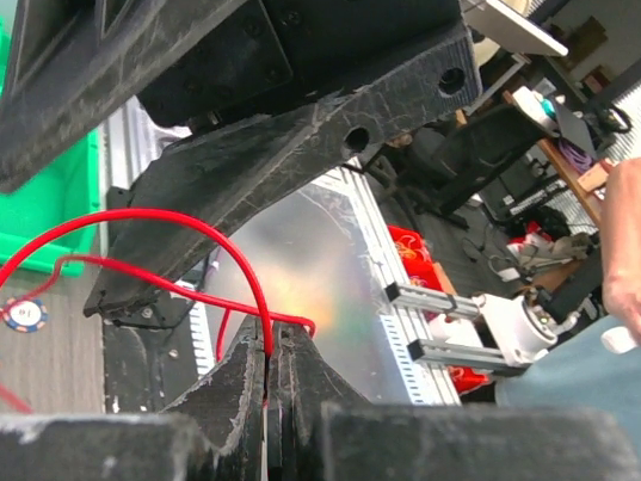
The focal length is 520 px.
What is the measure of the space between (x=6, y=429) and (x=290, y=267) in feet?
2.497

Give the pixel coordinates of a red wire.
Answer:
(137, 214)

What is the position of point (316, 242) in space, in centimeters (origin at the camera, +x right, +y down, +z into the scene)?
(-0.8, 0.4, 87.8)

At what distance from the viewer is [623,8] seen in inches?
146.84

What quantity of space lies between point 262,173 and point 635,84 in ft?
13.774

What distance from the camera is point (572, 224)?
3.841 metres

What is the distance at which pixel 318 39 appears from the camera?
0.153 metres

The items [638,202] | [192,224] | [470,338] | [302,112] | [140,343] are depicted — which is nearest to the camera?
[192,224]

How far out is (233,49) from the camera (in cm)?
15.4

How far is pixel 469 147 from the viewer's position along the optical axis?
2.675m

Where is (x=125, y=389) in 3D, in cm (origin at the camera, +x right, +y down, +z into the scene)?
(-19.7, 15.1, 50.2)

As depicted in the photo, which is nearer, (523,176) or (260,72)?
(260,72)

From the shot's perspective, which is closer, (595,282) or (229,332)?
(229,332)

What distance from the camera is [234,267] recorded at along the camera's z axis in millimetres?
711

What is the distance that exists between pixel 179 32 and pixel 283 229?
28.91 inches

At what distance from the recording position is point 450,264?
301.6cm

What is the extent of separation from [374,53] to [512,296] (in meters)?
3.356

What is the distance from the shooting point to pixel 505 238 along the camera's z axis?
12.830 feet
